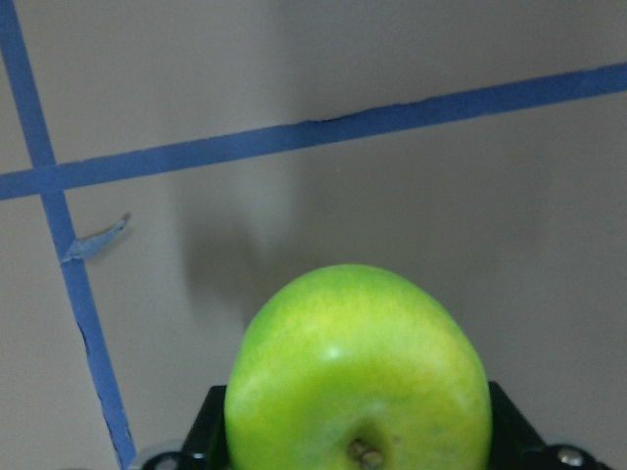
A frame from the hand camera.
closer one (the surface at x=456, y=159, the surface at x=410, y=289): surface at x=410, y=289
distance camera to the surface at x=190, y=143 (cm): 17.5
the surface at x=187, y=142 depth from viewpoint (cm): 17.5
sensor-to-surface at x=403, y=455 distance (cm): 12.5
lens-to-surface at x=497, y=259 distance (cm): 18.0
